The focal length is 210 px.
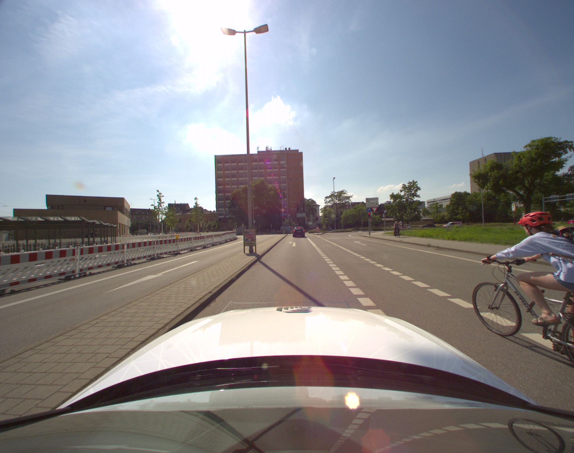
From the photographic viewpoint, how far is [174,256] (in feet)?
42.2

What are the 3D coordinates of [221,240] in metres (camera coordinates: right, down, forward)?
(-7.46, 1.66, 22.97)

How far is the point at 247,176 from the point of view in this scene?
11675 mm

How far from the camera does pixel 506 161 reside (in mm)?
28240

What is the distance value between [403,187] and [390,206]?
762cm

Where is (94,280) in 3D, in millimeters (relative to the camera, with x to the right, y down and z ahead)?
(-6280, 1753, 6869)

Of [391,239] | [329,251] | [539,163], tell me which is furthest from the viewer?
[539,163]

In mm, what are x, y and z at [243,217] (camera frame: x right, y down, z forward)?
(-17056, -2569, 77383)

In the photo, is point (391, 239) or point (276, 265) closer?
point (276, 265)

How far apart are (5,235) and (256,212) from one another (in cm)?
5767

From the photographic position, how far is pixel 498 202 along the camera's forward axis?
76.0 meters

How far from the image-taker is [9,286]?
5.95m

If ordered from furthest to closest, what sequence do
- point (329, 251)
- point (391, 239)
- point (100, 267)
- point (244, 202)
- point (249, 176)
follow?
point (244, 202), point (391, 239), point (329, 251), point (249, 176), point (100, 267)

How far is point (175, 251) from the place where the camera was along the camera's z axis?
1412 cm

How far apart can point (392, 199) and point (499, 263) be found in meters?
75.8

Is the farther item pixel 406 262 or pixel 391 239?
pixel 391 239

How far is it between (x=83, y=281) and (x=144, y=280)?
2.48 meters

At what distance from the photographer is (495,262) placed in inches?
103

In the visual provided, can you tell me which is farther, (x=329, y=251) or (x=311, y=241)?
(x=311, y=241)

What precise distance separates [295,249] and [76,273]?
10.4 metres

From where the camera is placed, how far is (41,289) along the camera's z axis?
612 centimetres

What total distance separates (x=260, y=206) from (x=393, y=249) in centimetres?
6723

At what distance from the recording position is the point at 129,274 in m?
7.67
